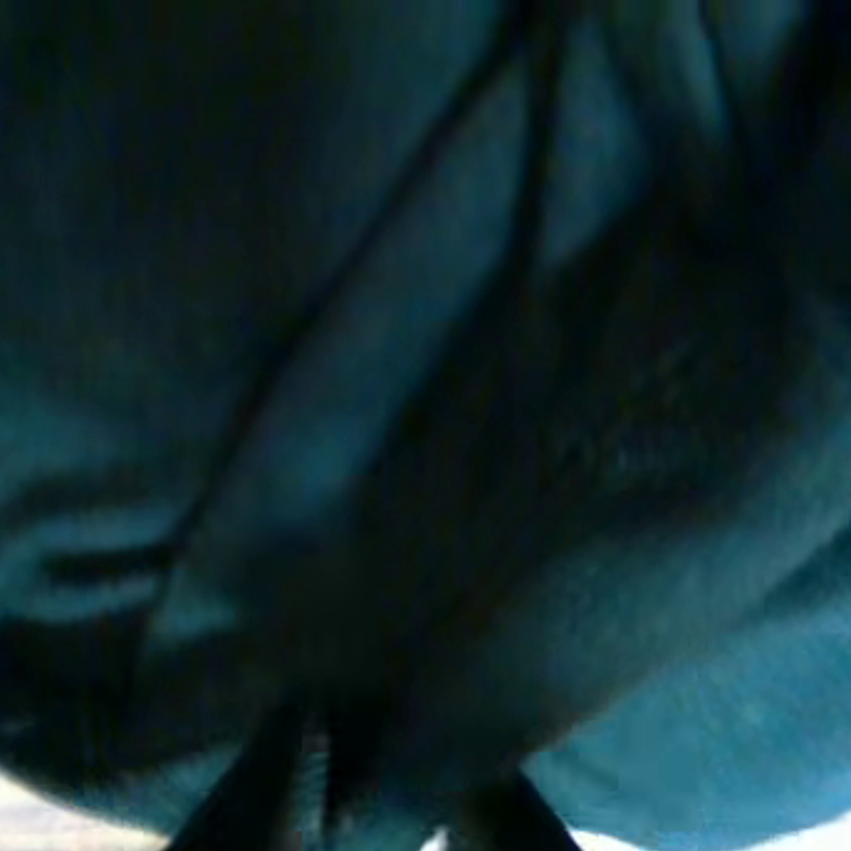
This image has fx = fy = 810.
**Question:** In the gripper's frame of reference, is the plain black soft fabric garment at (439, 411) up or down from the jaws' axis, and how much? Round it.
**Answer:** Up 0.03 m.

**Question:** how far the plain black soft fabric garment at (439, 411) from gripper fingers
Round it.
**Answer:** 0.04 m.

